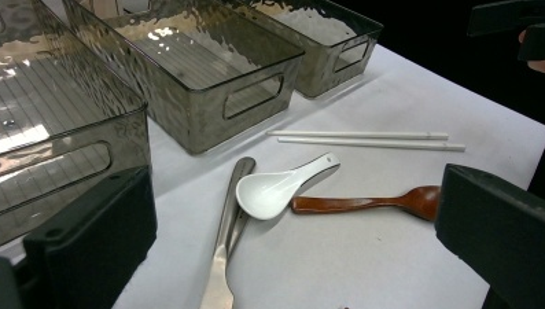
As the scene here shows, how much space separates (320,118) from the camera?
375mm

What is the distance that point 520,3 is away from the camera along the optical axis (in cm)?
25.1

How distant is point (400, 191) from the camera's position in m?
0.311

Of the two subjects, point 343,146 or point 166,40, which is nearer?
point 343,146

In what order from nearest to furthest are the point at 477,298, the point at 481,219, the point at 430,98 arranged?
the point at 481,219 < the point at 477,298 < the point at 430,98

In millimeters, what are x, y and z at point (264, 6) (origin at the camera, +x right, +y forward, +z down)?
(-15, 528, -265)

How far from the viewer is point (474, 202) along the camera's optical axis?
0.076 meters

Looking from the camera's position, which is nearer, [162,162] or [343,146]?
[162,162]

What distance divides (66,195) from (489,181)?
246 millimetres

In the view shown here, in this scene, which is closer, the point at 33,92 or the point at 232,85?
the point at 232,85

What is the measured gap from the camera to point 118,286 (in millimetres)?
69

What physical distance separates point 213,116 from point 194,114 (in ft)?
0.067

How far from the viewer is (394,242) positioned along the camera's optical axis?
10.41 inches

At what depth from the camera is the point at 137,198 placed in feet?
0.246

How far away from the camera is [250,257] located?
9.05 inches

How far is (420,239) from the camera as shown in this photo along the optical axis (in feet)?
0.893

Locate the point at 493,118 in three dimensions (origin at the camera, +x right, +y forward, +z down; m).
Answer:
(0.344, 0.461, -0.056)

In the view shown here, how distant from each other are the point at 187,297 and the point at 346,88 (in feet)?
1.149

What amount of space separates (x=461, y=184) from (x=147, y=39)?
0.463 metres

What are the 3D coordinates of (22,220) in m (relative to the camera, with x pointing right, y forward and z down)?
(-0.169, 0.198, 0.044)

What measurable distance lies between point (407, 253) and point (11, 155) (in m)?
0.294

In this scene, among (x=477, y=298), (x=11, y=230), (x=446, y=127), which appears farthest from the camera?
(x=446, y=127)

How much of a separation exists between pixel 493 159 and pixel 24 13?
0.596m
